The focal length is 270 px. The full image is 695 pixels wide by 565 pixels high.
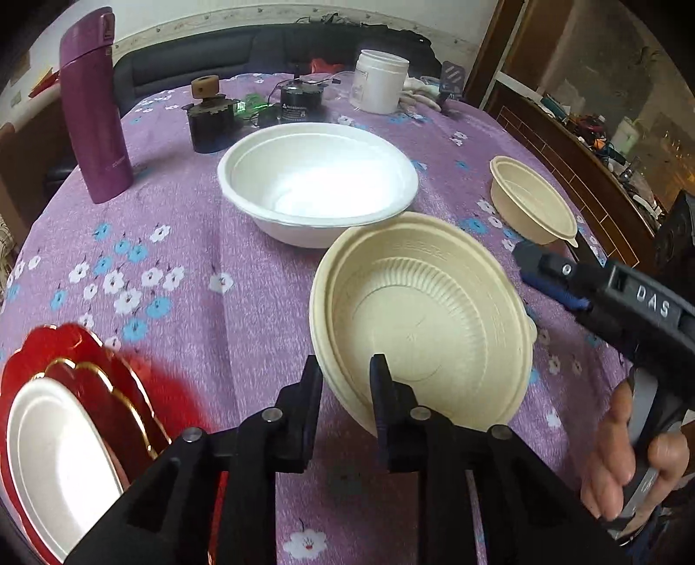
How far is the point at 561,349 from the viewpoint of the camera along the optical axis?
0.663 feet

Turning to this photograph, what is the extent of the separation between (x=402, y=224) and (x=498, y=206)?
0.650 feet

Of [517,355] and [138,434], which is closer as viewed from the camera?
[138,434]

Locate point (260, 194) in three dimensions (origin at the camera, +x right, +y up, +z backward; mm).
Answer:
(-73, 84, -209)

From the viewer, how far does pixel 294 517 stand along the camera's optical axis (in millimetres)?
110

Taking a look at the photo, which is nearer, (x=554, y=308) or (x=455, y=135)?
(x=554, y=308)

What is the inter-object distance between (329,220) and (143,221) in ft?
0.621

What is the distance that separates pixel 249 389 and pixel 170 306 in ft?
0.277

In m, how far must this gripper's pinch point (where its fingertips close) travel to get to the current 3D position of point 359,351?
0.027

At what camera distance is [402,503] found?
0.407 ft

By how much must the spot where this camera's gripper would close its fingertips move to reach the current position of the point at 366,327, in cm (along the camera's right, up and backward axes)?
(1.2, 1.3, -3.5)

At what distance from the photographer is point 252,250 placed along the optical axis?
0.197m

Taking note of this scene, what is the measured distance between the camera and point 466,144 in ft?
1.224

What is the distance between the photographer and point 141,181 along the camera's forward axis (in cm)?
21.7

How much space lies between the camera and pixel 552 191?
287mm

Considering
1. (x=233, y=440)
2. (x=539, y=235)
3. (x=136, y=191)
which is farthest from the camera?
(x=539, y=235)

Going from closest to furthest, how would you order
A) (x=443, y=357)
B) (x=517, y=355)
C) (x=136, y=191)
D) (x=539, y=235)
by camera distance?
1. (x=517, y=355)
2. (x=443, y=357)
3. (x=136, y=191)
4. (x=539, y=235)

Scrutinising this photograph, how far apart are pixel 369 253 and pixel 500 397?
119 mm

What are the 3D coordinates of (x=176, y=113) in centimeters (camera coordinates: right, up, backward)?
(-29.2, 30.8, -31.0)

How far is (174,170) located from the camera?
0.764ft

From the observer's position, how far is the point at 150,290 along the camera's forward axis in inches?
6.43

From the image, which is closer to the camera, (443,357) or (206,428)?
(206,428)

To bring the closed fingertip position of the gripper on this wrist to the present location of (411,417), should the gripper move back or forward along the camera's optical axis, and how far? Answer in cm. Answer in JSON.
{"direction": "back", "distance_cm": 5.4}

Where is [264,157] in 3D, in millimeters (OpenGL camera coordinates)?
(-72, 118, -205)

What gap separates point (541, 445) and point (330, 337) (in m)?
0.200

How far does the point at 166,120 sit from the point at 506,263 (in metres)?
0.532

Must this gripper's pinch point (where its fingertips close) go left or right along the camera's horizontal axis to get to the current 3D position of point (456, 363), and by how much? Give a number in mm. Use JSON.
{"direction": "right", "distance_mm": 73}
